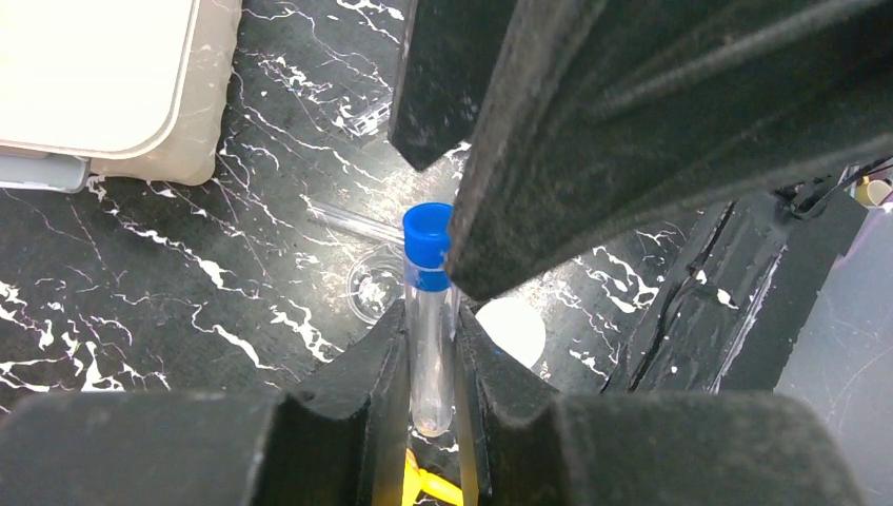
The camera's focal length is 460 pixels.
Compute the distance from the fingertips to the blue cap at (427,237). (Unit: millimeters)

Around 63 millimeters, I'd say.

